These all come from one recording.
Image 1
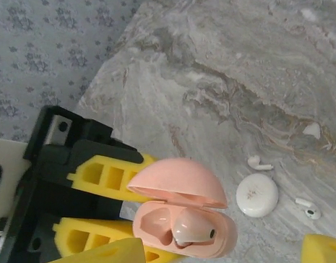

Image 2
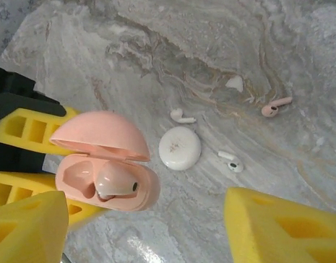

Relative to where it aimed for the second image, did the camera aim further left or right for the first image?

Left

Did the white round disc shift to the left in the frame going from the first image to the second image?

Yes

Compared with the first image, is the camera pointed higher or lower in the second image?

Lower

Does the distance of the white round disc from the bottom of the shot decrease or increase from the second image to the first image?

Decrease

